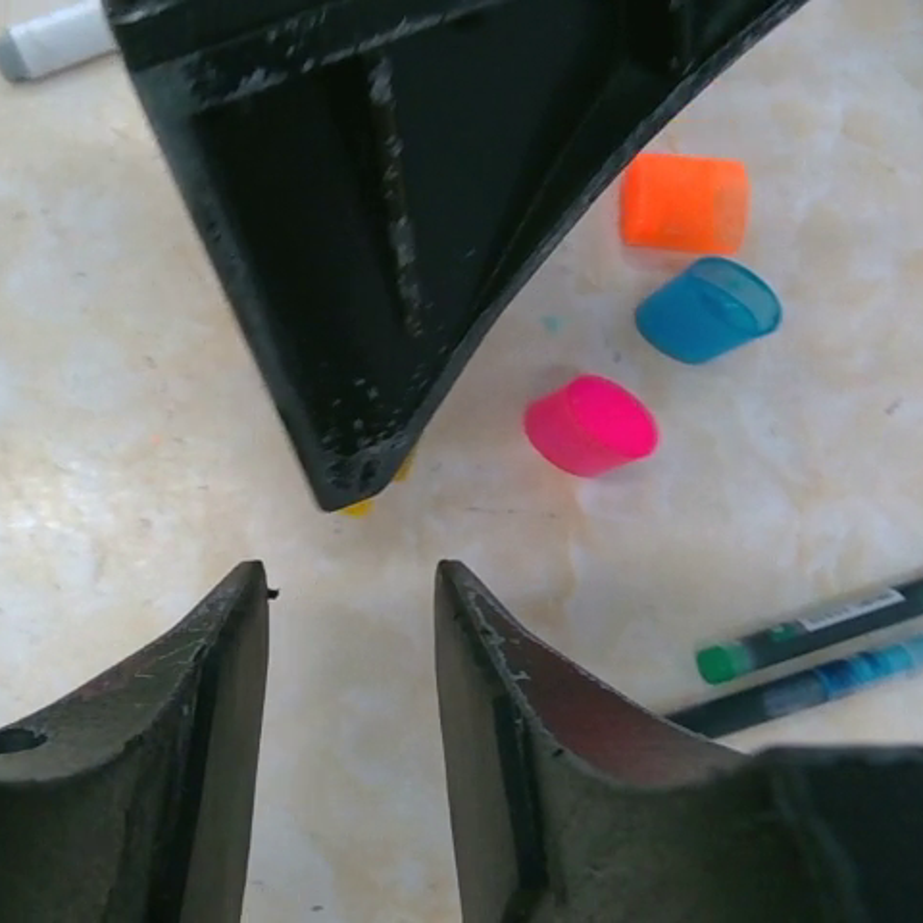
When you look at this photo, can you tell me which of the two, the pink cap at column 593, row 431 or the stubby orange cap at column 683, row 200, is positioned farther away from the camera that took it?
stubby orange cap
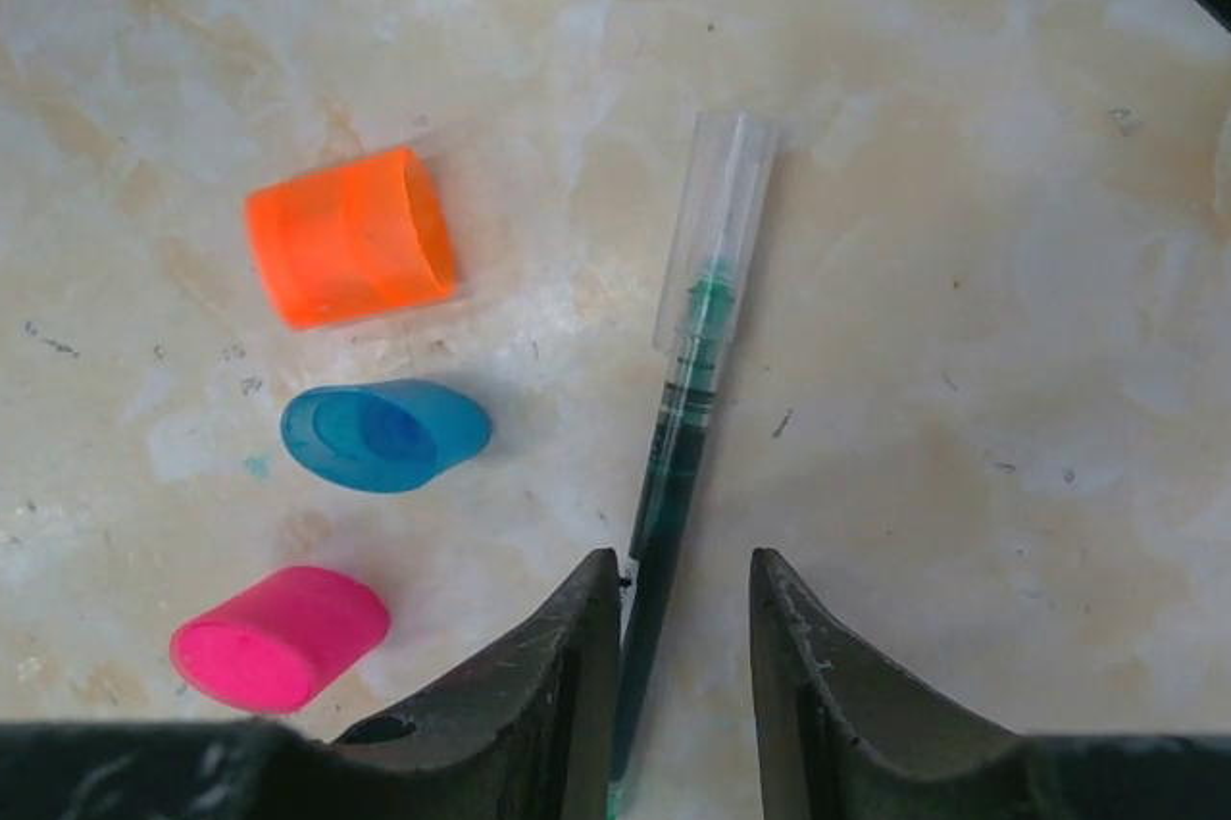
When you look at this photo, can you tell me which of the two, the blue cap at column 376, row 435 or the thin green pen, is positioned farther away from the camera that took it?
thin green pen
